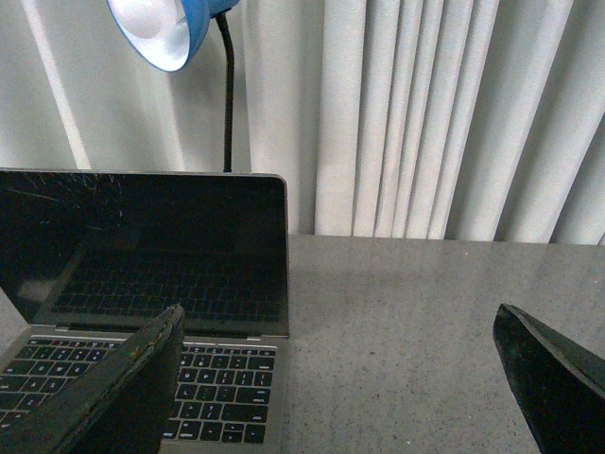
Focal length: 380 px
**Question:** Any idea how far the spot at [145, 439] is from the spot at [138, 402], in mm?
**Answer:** It comes to 11 mm.

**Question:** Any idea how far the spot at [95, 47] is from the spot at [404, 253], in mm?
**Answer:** It comes to 534 mm.

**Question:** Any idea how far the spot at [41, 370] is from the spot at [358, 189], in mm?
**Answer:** It comes to 463 mm.

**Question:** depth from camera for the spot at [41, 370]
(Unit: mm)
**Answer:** The spot at [41, 370] sits about 391 mm away.

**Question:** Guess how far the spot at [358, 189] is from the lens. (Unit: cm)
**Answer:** 58.9 cm.

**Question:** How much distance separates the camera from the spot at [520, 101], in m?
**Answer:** Somewhere near 0.504 m.

